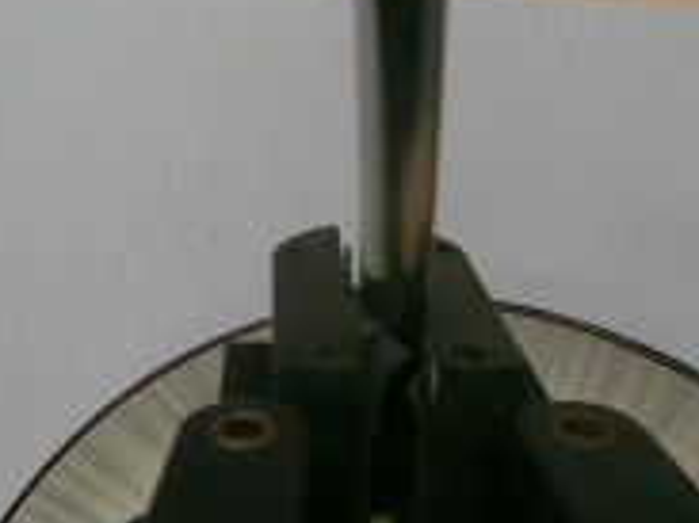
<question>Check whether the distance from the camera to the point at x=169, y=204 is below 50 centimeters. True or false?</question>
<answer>true</answer>
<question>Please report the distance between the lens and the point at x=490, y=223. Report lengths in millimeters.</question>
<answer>approx. 201 millimeters</answer>
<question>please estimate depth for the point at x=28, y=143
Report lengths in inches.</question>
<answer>approx. 9.5 inches</answer>
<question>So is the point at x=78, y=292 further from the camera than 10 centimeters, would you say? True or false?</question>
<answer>true</answer>
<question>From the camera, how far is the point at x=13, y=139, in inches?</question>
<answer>approx. 9.6 inches</answer>
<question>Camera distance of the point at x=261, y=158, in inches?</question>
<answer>approx. 8.8 inches</answer>
